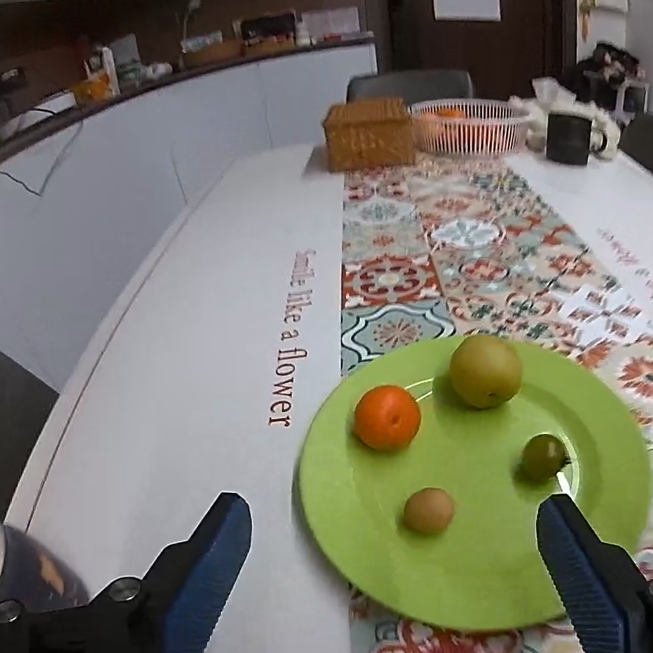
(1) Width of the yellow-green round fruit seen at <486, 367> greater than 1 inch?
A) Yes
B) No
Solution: A)
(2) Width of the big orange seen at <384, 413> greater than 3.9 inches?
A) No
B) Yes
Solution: A)
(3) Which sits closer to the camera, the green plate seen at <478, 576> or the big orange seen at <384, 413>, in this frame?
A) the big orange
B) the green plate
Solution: B)
